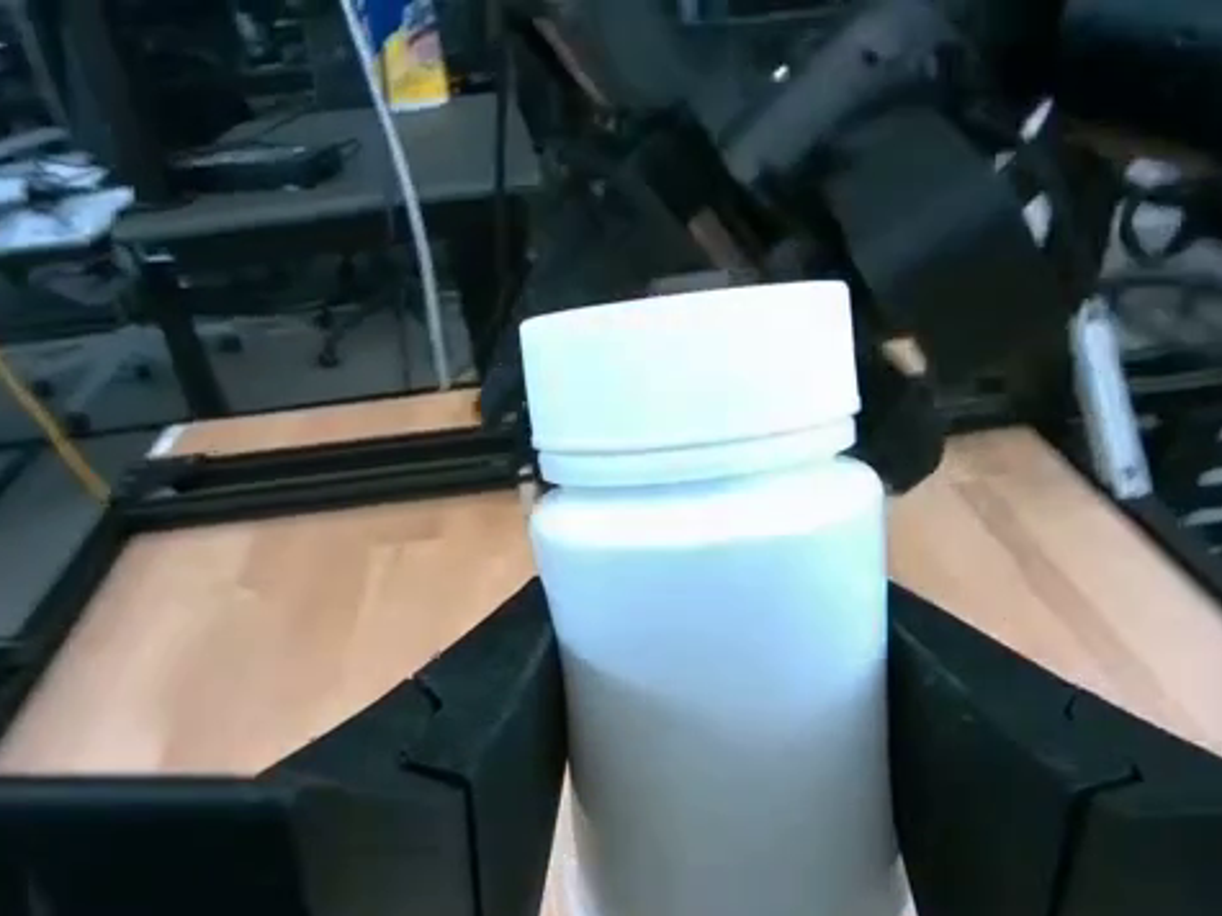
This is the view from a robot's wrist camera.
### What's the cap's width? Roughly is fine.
14mm

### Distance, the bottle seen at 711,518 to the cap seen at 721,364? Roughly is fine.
14mm

